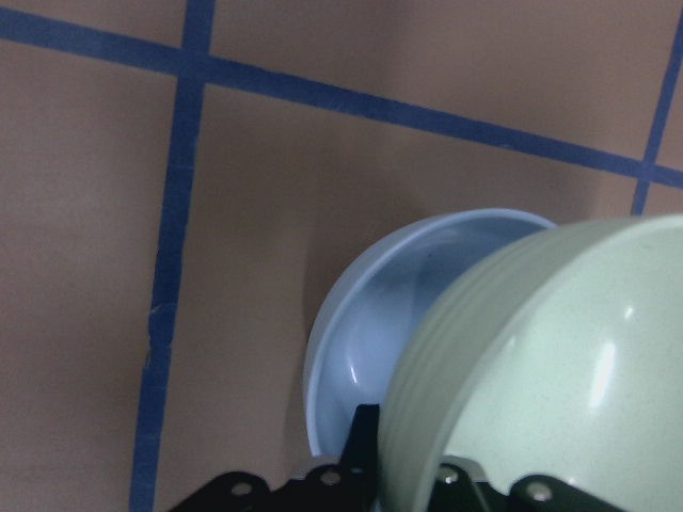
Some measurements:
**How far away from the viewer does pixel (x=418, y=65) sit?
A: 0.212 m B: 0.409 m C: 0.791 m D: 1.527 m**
A

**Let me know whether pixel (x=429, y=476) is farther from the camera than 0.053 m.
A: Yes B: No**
A

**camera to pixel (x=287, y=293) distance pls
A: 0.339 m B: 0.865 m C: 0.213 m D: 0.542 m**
C

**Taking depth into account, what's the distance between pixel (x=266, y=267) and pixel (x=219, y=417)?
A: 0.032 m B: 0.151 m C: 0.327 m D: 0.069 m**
D

